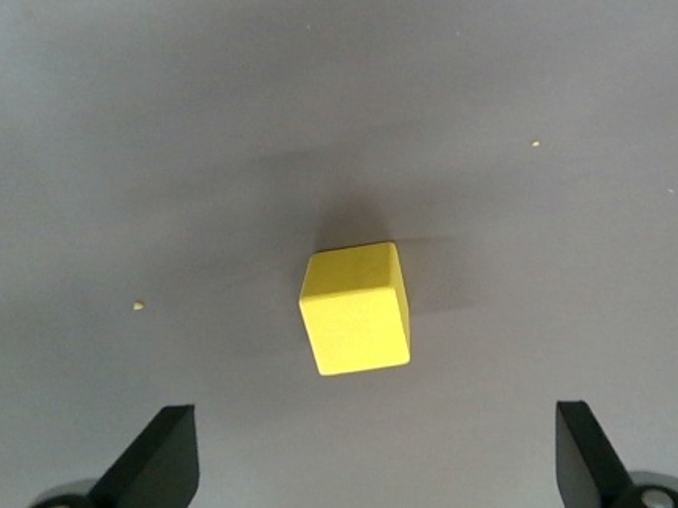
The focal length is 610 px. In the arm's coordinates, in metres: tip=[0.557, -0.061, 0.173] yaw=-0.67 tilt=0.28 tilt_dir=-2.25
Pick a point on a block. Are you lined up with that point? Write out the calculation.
Block: pixel (355, 308)
Where the gripper would land: (393, 172)
Gap right in the picture ≈ -0.019 m
Gap up in the picture ≈ -0.056 m
Picture right, in the arm's axes = (cos(yaw), sin(yaw)) = (cos(-0.67), sin(-0.67)) = (0.784, -0.621)
Picture up, in the arm's axes = (-sin(yaw), cos(yaw)) = (0.621, 0.784)
Move = gap right × picture right + gap up × picture up = -0.019 × (0.784, -0.621) + (-0.056) × (0.621, 0.784) = (-0.050, -0.032) m
Goal = tip + move = (0.557, -0.061) + (-0.050, -0.032) = (0.507, -0.093) m
Length of the move = √((-0.050)² + (-0.032)²) = 0.059 m
Lined up (within 0.02 m)? 0.059 ≥ 0.02, so no
